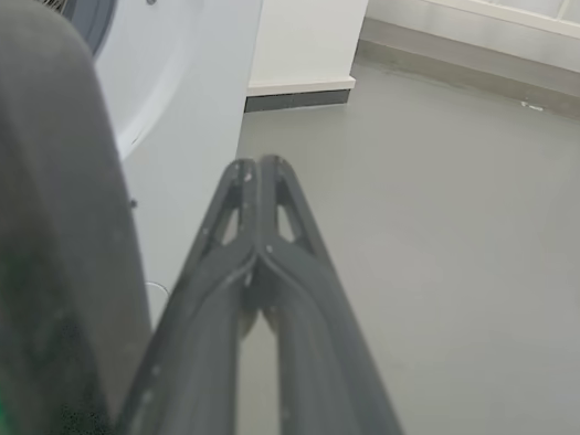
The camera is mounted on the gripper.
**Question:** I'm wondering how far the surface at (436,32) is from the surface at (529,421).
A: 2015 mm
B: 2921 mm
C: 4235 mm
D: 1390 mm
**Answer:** D

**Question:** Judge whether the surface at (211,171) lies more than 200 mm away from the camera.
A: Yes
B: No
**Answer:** A

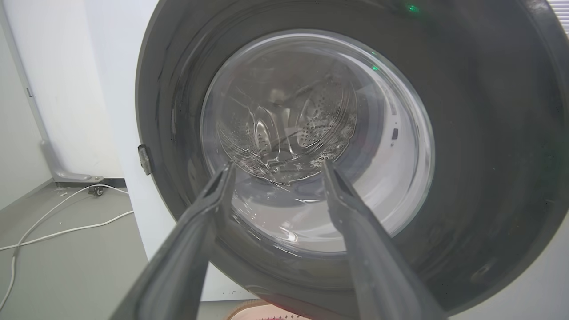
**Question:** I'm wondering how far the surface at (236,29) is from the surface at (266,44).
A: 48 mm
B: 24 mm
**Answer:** A

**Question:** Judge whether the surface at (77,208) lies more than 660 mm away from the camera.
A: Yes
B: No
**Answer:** A

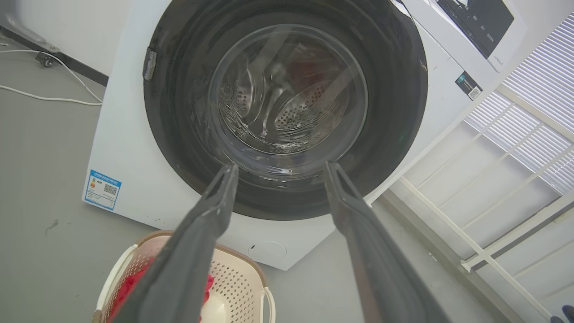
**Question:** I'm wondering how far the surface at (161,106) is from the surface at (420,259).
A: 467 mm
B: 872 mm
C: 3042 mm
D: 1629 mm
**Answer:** D

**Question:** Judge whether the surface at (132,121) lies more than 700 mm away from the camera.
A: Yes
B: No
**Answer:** B

